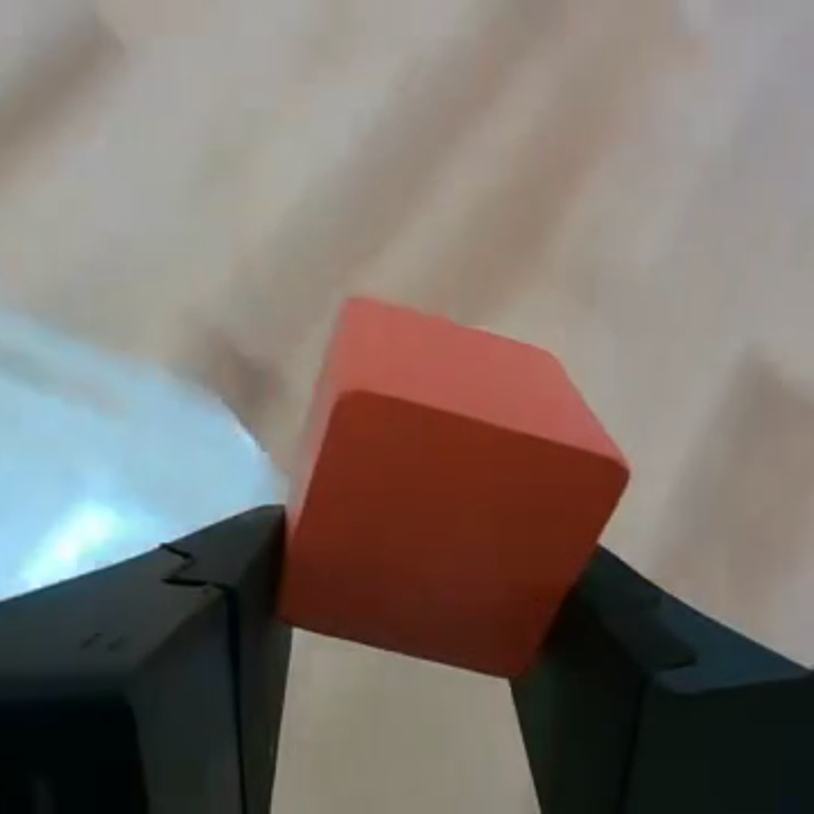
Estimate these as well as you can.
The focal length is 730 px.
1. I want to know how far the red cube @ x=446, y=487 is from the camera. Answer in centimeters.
About 7.3 centimeters.
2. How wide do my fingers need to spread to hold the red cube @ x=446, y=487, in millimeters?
My estimate is 30 millimeters.
